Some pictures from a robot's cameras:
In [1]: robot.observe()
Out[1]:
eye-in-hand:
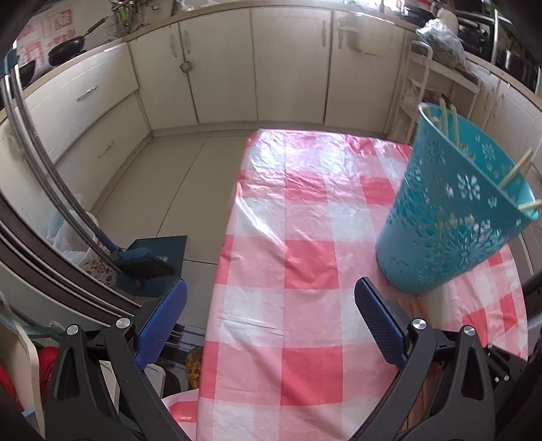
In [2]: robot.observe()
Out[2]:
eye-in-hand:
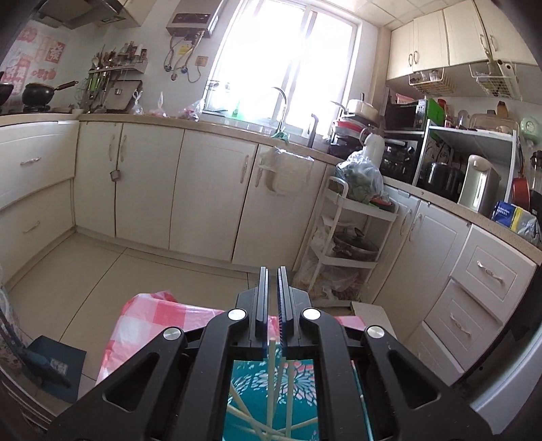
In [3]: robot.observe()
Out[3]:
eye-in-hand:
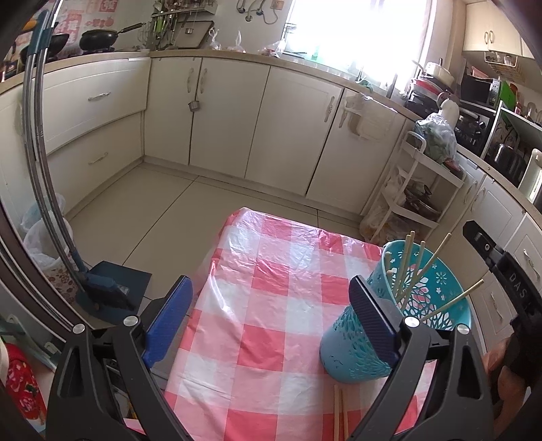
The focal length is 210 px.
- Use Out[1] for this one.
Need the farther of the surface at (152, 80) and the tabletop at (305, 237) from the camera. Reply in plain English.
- Of the surface at (152, 80) and the tabletop at (305, 237), the more remote from the camera is the surface at (152, 80).
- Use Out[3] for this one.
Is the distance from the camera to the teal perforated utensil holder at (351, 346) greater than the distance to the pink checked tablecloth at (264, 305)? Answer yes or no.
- no
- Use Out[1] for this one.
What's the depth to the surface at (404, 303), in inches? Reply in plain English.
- The distance from the camera to the surface at (404, 303) is 6.9 inches.
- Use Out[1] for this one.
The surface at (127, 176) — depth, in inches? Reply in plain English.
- The surface at (127, 176) sits 38.9 inches from the camera.
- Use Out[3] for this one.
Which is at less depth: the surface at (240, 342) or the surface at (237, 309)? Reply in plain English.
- Comparing the surface at (240, 342) with the surface at (237, 309), the nearer to the camera is the surface at (240, 342).
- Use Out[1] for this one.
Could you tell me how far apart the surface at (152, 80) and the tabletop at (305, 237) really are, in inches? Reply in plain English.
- In the real scene, the surface at (152, 80) and the tabletop at (305, 237) are separated by 49.7 inches, point to point.
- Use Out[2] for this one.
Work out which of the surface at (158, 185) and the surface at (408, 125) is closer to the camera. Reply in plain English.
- Of the surface at (158, 185) and the surface at (408, 125), nearest the camera position is the surface at (158, 185).
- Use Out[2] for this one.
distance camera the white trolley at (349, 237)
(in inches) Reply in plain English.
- The white trolley at (349, 237) lies at roughly 40.3 inches from the camera.
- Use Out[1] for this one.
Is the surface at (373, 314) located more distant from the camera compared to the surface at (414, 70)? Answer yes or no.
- no
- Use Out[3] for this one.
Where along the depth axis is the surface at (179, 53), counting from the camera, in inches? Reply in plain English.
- The distance from the camera to the surface at (179, 53) comes out to 30.5 inches.
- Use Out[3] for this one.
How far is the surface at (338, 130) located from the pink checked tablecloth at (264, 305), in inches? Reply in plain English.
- The surface at (338, 130) and the pink checked tablecloth at (264, 305) sit about 37.5 inches from each other.
